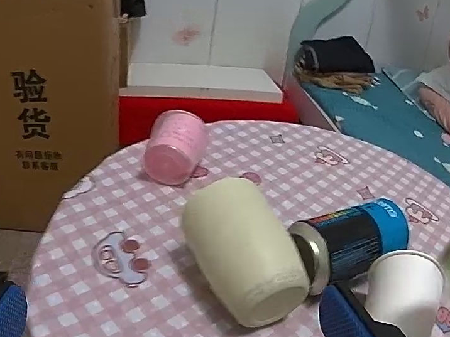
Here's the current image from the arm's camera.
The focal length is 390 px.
Prompt: Which arrow key, right or left, moves a cursor on this image from the cream cup seen at x=245, y=250 toward the white paper cup seen at x=402, y=294?
Response: right

Prompt: Would the cardboard box seen at x=41, y=100 be cut away before the middle if you cropped the photo bit by bit from its right side?
Response: no

Prompt: Which side edge of the image does the white paper cup seen at x=402, y=294 manage to be nearer to than the small pink cup seen at x=176, y=147, left or right?
Response: right

Prompt: If the cream cup seen at x=245, y=250 were shoved sideways into the small pink cup seen at x=176, y=147, which side of the cream cup seen at x=245, y=250 would take the hit, right or left, as the camera sees it?
Response: left

Prompt: Which side of the image has the cardboard box seen at x=41, y=100 in it, right or left?
Response: left

